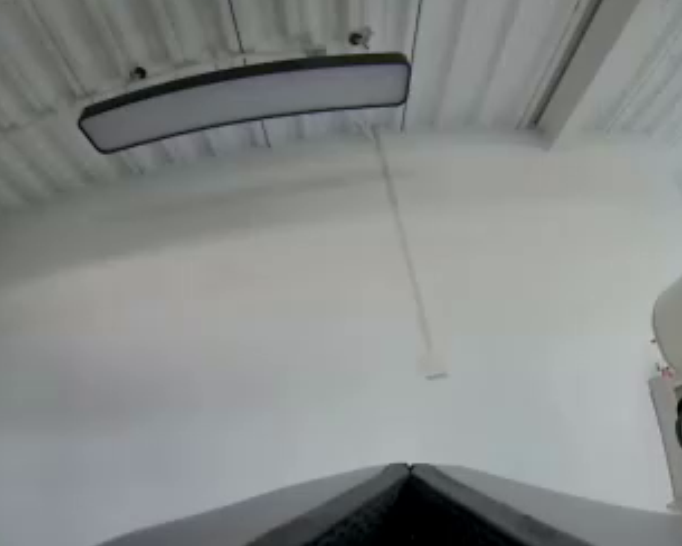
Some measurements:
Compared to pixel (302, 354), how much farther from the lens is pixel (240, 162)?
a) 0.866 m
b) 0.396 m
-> b
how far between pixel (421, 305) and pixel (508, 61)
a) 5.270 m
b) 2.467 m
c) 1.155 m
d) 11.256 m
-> c
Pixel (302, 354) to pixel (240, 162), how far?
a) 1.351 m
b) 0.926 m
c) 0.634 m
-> b
